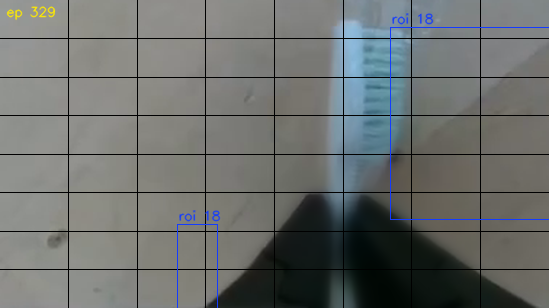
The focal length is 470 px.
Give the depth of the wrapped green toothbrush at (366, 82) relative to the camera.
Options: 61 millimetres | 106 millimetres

106 millimetres

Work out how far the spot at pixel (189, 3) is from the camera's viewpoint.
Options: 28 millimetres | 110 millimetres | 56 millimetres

110 millimetres

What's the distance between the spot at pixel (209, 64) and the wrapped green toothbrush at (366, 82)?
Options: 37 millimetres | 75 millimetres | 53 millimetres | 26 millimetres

37 millimetres

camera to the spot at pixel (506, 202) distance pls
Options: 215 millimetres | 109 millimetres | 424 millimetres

109 millimetres

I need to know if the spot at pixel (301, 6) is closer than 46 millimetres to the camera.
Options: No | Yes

No

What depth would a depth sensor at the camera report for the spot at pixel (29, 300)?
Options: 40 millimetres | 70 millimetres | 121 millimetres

121 millimetres

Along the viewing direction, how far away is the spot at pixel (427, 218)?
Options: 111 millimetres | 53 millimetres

111 millimetres

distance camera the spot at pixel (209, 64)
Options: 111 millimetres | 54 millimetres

111 millimetres

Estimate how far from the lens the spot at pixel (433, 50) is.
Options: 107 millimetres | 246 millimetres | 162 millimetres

107 millimetres

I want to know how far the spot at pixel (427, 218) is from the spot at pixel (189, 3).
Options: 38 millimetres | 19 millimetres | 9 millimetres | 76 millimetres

76 millimetres

